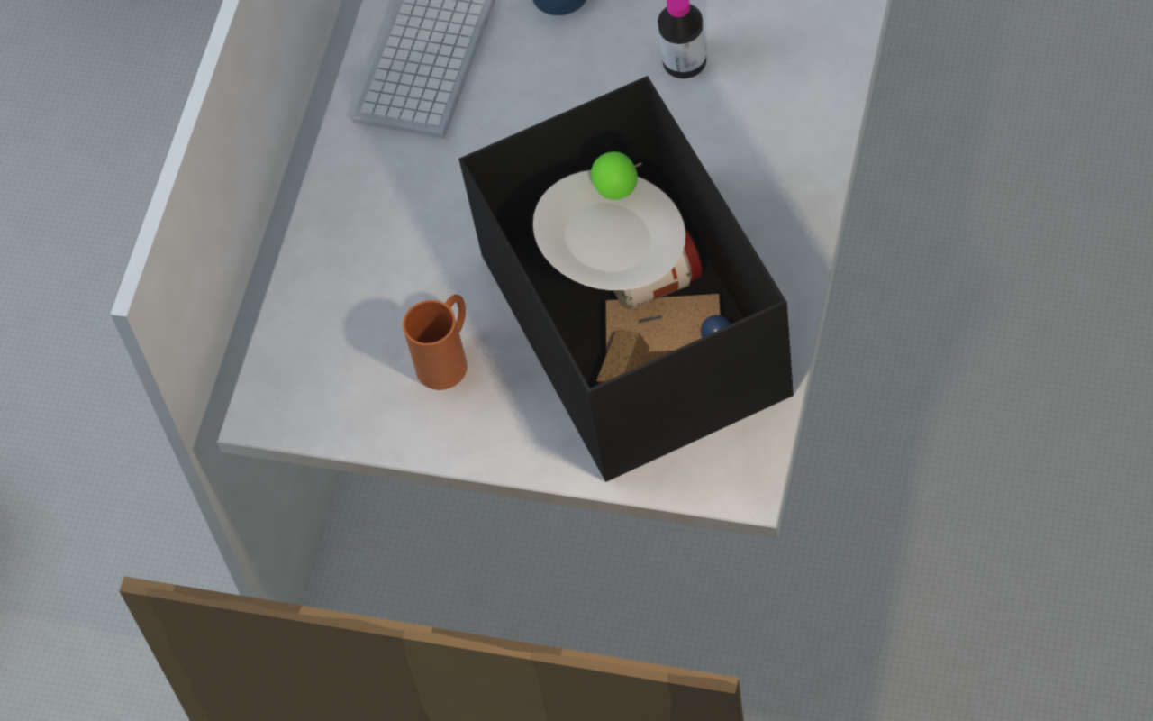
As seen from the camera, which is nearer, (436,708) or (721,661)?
(436,708)

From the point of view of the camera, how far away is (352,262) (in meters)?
3.631

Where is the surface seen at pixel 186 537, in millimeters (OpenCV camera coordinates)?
(-591, 268, 4212)

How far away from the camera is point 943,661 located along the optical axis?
13.065 ft

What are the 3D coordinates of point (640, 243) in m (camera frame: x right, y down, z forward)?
(0.080, -0.144, 3.433)

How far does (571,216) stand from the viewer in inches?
135.64

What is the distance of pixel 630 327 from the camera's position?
136.76 inches

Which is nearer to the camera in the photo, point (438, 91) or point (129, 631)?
point (438, 91)

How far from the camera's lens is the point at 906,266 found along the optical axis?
14.211 ft

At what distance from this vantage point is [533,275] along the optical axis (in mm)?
3589

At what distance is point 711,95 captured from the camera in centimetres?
371.1

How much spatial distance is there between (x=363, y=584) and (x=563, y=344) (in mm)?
983

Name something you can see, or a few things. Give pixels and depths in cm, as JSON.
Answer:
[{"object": "keyboard", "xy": [422, 65], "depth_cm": 376.5}, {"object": "mug", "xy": [437, 342], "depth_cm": 342.5}]

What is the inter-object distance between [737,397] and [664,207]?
257 millimetres

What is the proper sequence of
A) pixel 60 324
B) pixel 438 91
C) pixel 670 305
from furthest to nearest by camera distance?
1. pixel 60 324
2. pixel 438 91
3. pixel 670 305

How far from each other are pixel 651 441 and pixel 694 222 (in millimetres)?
327

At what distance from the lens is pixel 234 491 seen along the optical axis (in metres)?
3.742

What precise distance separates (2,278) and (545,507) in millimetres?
1003
